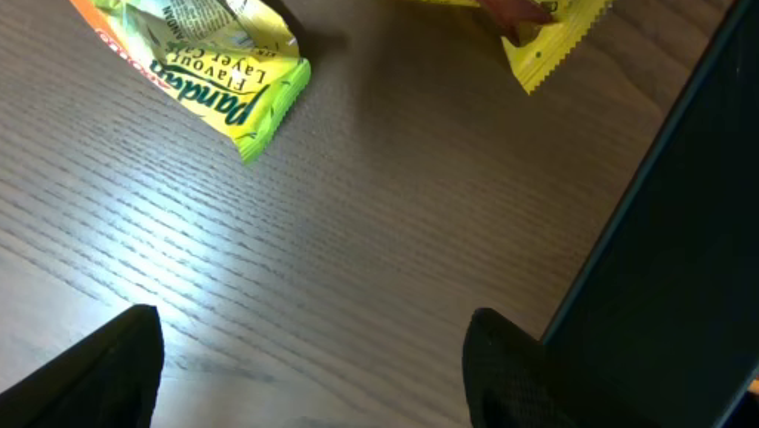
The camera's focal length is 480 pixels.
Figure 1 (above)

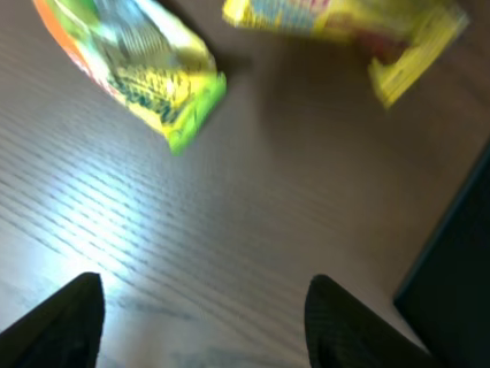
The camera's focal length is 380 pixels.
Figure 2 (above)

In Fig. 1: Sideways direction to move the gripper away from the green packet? right
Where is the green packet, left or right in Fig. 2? left
